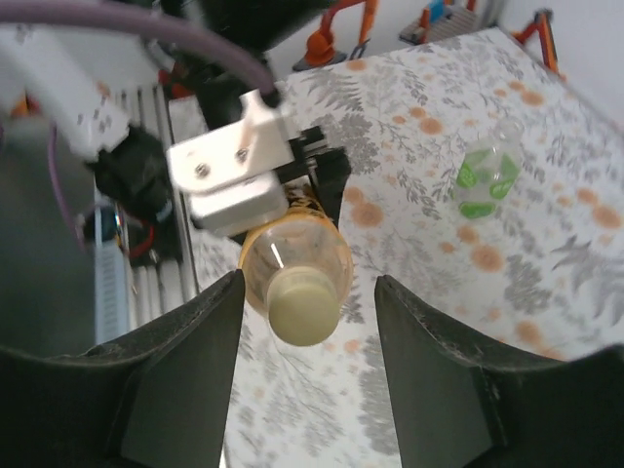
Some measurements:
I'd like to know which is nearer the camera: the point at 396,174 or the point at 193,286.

the point at 193,286

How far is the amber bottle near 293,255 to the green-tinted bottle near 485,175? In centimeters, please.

approx. 36.1 cm

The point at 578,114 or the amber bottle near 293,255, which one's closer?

the amber bottle near 293,255

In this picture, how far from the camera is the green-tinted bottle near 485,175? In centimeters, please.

approx. 46.2 cm

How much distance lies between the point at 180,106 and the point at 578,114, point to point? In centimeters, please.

approx. 71.3 cm

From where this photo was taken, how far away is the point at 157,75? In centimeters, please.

approx. 74.4 cm

